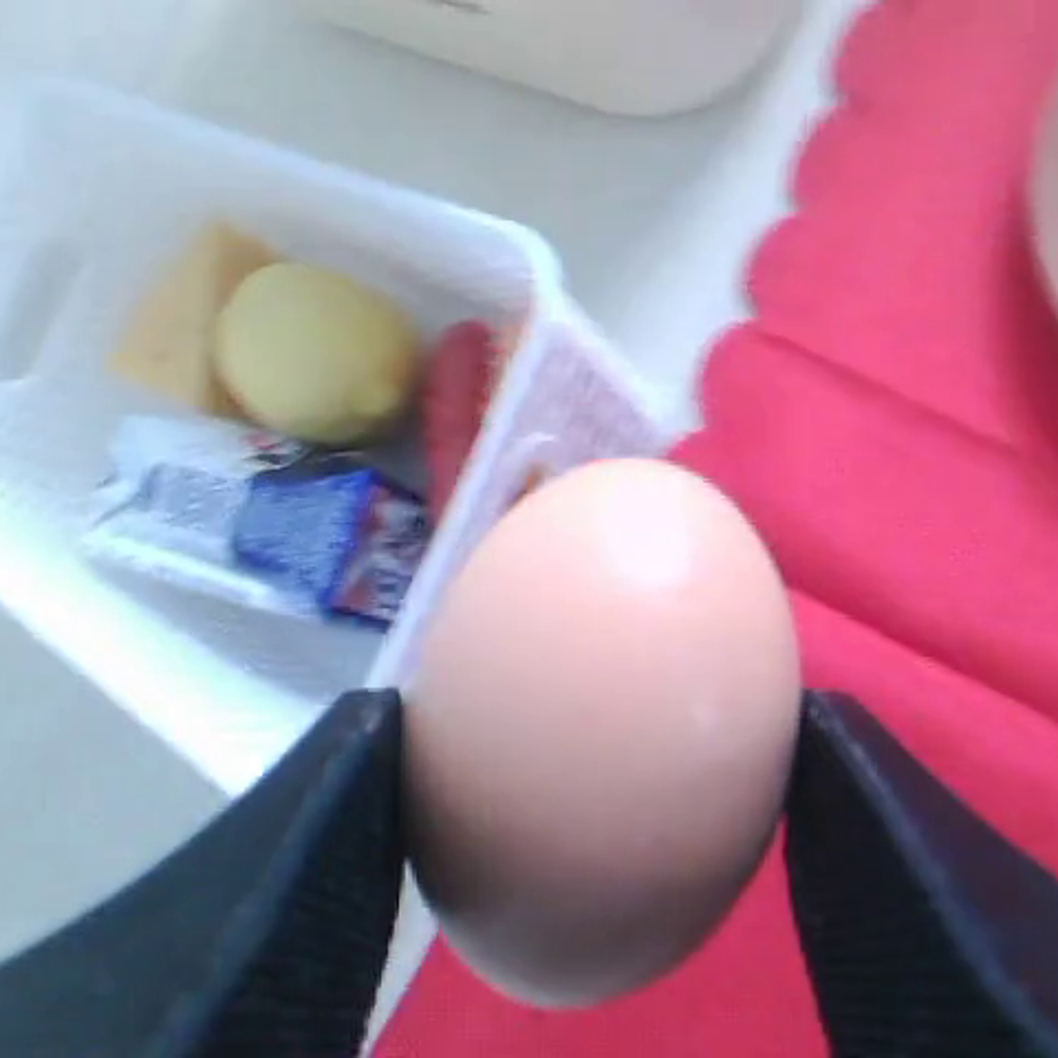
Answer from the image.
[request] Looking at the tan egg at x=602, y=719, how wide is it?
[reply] 1.5 in
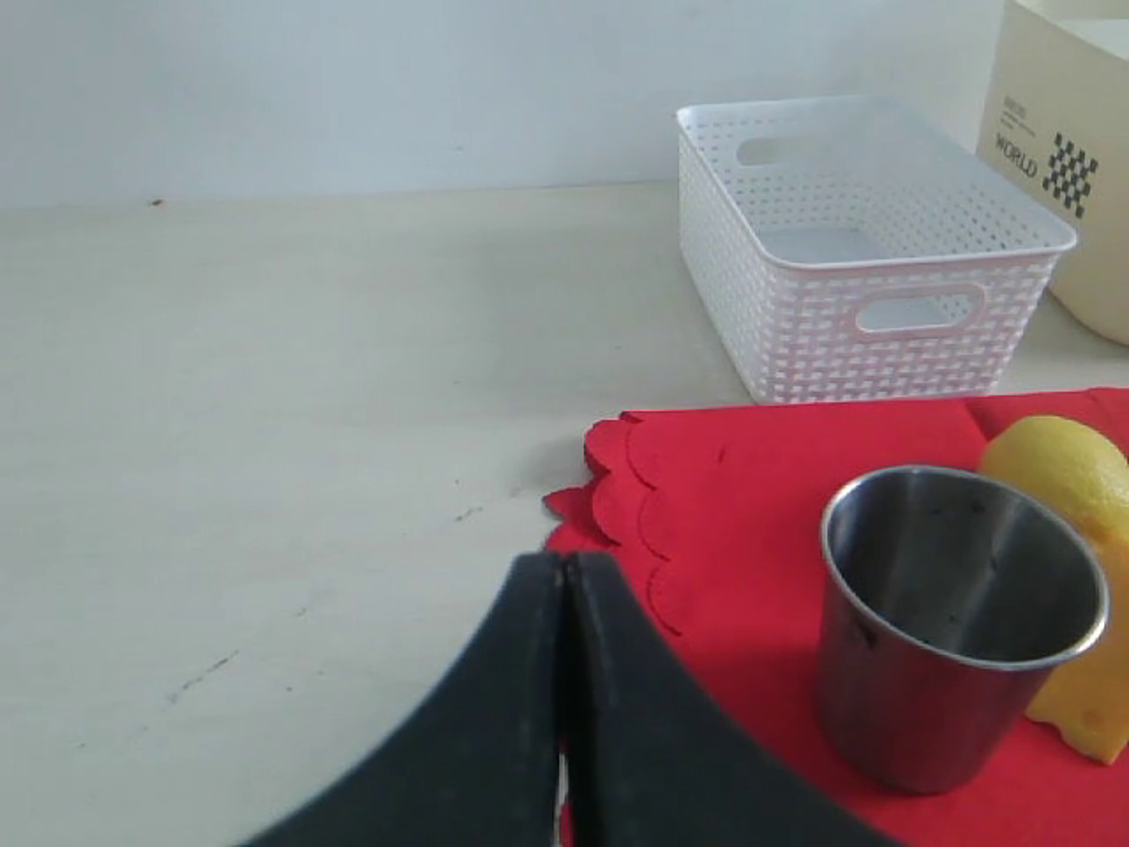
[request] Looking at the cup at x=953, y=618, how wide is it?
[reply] 3.9 in
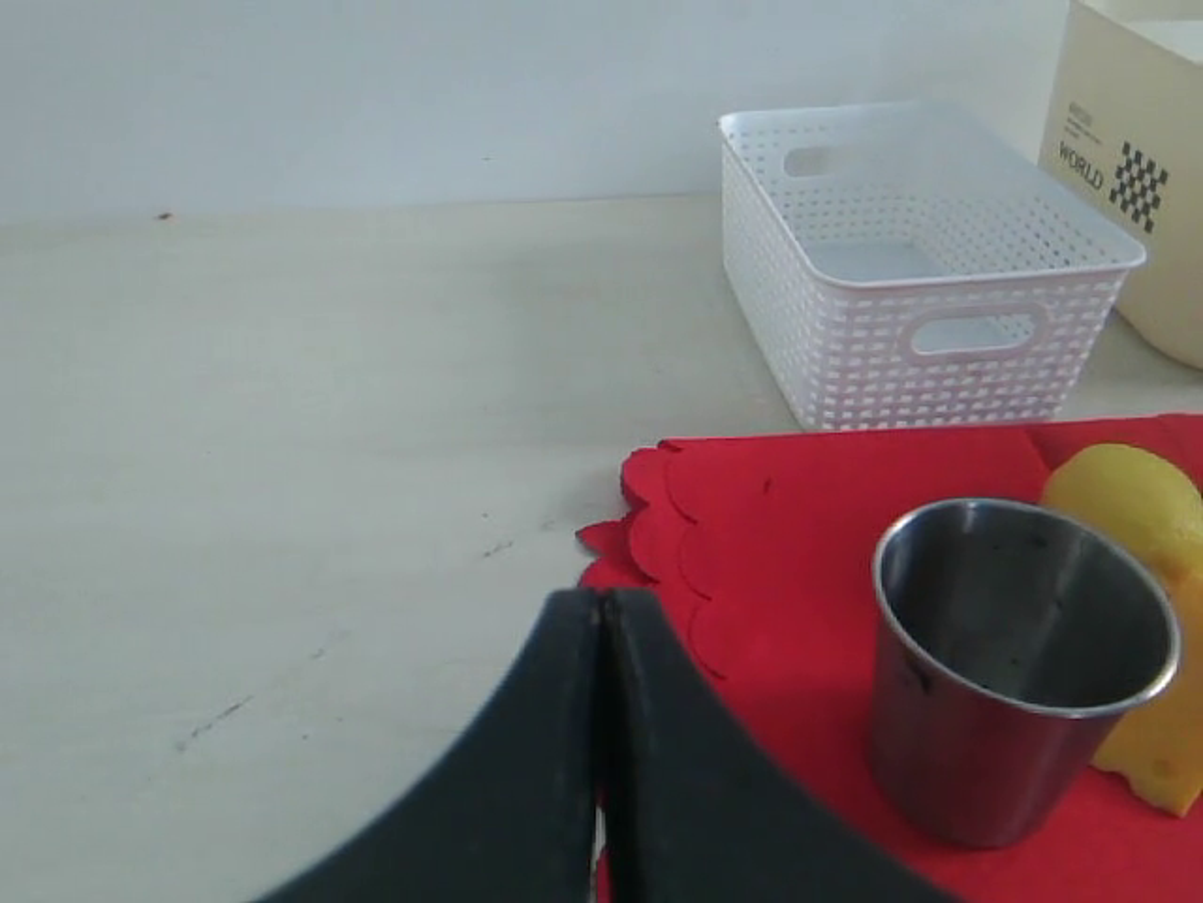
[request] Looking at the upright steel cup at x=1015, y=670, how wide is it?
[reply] 3.9 in
